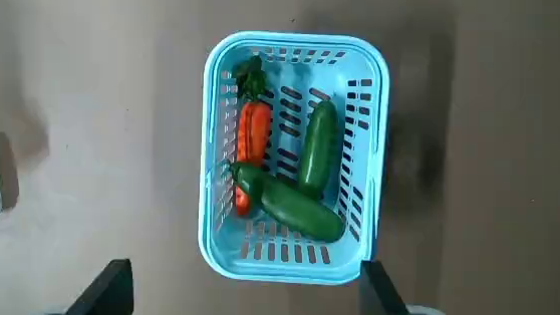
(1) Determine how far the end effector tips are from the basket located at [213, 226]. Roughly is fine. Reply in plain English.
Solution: Right now, the basket is 12 inches from the gripper tips.
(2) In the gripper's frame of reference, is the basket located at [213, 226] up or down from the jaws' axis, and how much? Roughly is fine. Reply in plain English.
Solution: The gripper's vertical error to the basket located at [213, 226], expressed in its own frame, is 4 inches down.
